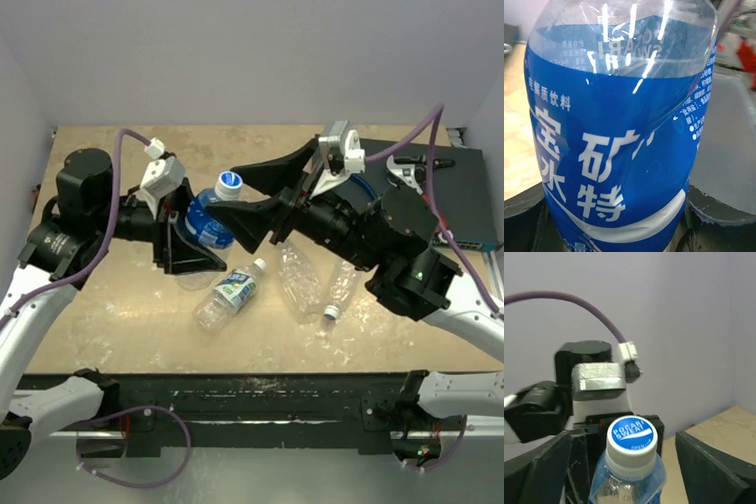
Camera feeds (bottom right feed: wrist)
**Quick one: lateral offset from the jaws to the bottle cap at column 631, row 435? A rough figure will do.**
right by 5mm

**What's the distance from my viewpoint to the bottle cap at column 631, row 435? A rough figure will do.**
about 131mm

